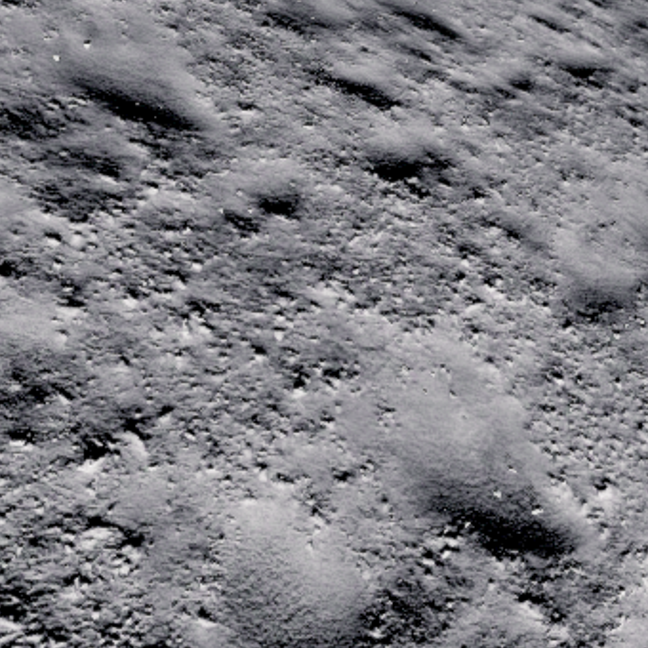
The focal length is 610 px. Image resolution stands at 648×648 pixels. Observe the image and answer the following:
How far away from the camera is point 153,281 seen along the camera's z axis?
403 cm

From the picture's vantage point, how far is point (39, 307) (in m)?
3.65

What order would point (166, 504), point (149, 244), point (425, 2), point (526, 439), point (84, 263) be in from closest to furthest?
1. point (166, 504)
2. point (84, 263)
3. point (149, 244)
4. point (526, 439)
5. point (425, 2)

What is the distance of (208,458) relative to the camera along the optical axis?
3614mm

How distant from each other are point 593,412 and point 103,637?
376 centimetres

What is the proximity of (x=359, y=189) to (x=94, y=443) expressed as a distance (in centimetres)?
300

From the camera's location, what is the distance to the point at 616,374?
527 cm

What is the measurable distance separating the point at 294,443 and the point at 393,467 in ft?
2.22

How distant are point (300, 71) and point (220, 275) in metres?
2.67

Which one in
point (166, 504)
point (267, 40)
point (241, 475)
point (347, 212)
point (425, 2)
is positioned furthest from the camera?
point (425, 2)

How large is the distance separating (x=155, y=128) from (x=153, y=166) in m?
0.42

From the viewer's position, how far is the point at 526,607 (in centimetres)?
398

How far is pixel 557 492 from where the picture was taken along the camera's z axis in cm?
445

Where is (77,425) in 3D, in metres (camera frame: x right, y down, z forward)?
(-1.37, 0.54, 3.42)

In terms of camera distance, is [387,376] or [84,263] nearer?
[84,263]

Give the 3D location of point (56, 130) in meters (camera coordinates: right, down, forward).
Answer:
(-2.00, -1.45, 4.34)

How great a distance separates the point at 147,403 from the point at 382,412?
1.54m

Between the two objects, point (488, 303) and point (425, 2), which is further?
point (425, 2)

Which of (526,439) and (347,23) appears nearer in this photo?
(526,439)

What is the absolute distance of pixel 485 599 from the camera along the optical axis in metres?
3.90

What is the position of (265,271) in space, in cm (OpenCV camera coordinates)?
(-43, -40, 441)

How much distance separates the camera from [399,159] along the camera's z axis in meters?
5.62

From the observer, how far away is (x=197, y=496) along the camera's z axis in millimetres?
3491
